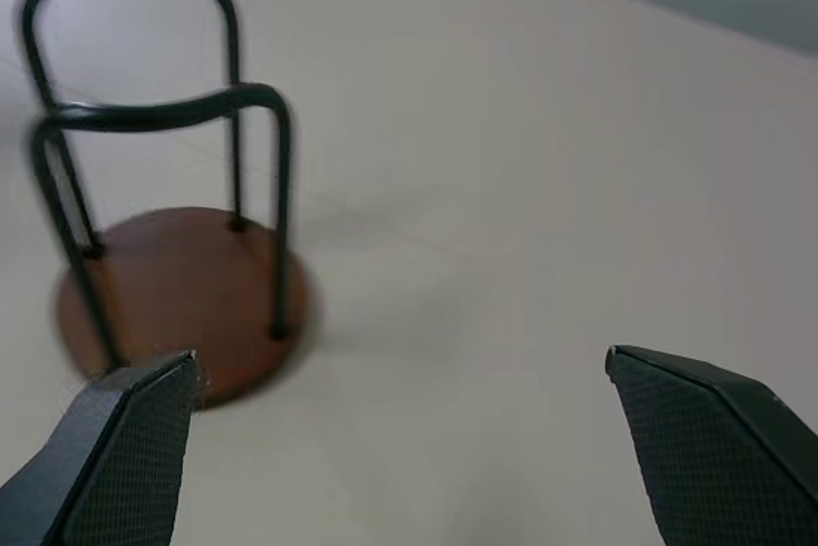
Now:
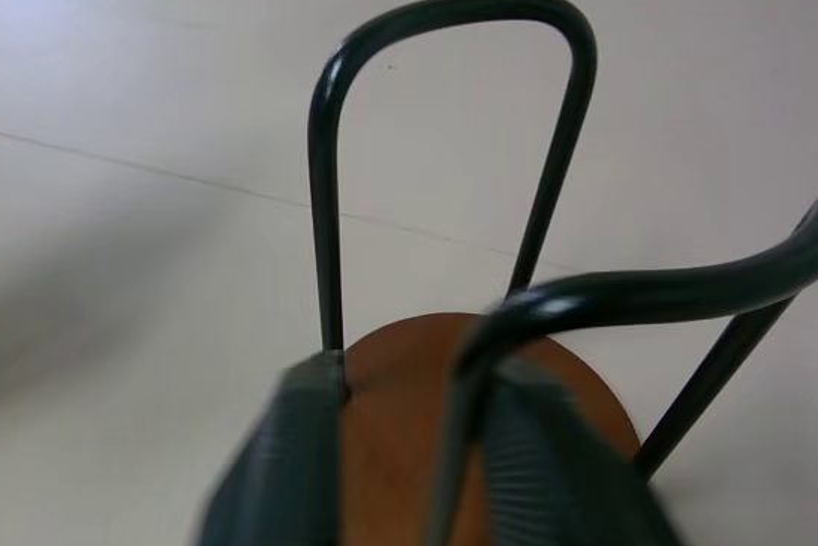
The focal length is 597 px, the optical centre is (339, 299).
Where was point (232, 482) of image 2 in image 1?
on the gripper
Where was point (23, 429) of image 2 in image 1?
out of view
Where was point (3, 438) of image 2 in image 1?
out of view
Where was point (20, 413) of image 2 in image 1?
out of view
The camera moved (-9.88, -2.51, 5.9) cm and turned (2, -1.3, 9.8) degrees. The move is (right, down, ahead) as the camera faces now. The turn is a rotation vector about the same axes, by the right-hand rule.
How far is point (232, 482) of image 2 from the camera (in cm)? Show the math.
In image 1: it moves with the camera, so can't triangulate
Depth by eye ≈ 6.9 cm
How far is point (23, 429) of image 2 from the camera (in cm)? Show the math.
In image 1: out of view, so can't triangulate
Depth by eye ≈ 21.1 cm
